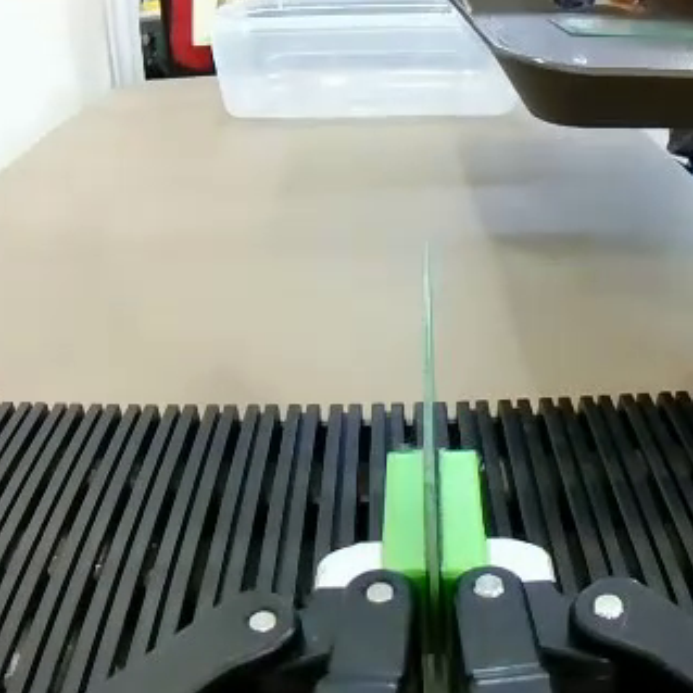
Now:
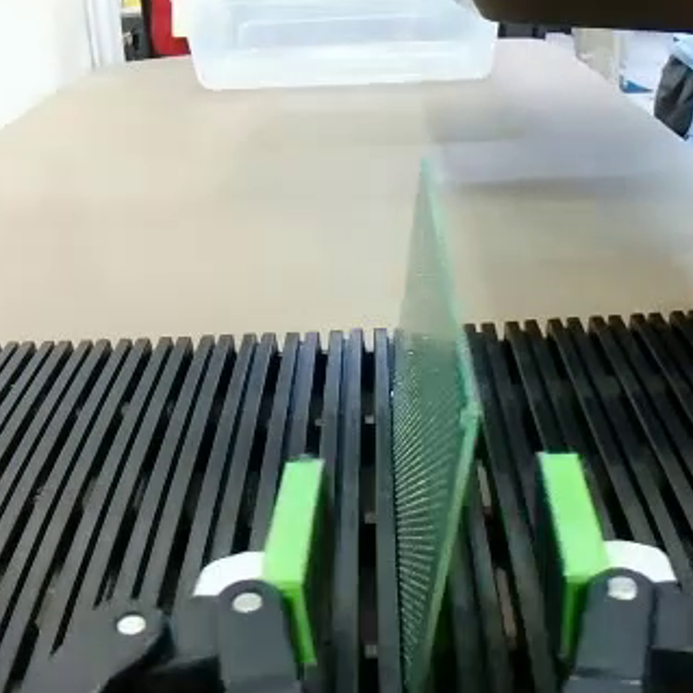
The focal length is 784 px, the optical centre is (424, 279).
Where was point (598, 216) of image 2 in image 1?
[624, 276]
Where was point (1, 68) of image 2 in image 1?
[19, 71]
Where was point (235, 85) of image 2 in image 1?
[262, 113]
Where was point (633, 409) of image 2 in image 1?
[660, 494]
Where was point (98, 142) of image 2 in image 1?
[127, 172]
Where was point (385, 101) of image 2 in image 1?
[412, 136]
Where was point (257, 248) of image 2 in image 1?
[293, 303]
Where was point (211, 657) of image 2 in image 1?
on the gripper
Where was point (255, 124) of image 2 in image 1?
[283, 159]
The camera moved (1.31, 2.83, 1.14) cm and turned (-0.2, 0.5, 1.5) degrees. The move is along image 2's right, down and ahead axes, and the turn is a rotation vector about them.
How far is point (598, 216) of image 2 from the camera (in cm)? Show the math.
Match in image 1: (624, 276)
Lens distortion: small
With the camera's turn undone = (624, 276) rotated by (0.2, -0.5, -1.5) degrees = (617, 268)
Parallax in y = 268 - 216 = 52 px
Pixels from centre = 268 - 279 = -11 px
Depth = (focal length * move down - pixels from centre * move ahead) / parallax = (784 * 2.83 - (-11) * 1.14) / 52 = (2218.72 - (-12.54)) / 52 = 2231.26 / 52 = 42.9 cm
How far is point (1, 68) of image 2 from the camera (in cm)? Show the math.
Match in image 1: (19, 71)
Lens distortion: too large to triangulate
Depth by eye: about 169.1 cm
